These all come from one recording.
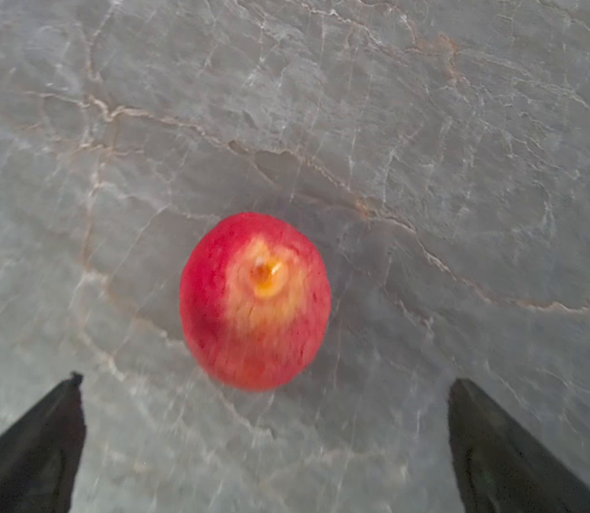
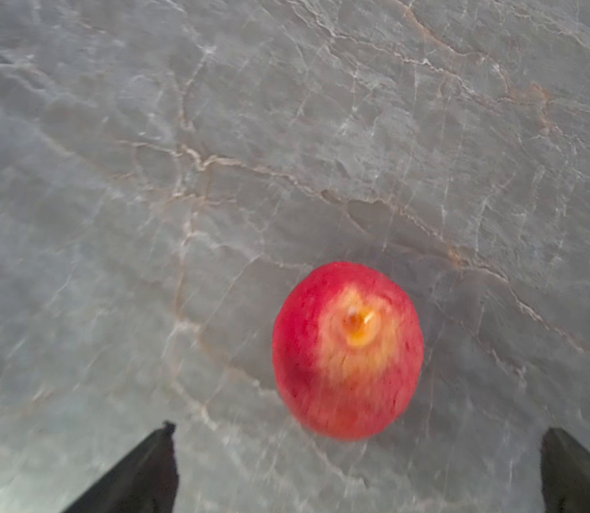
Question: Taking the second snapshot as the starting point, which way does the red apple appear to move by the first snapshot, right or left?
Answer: left

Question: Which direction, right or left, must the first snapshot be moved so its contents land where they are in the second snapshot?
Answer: right

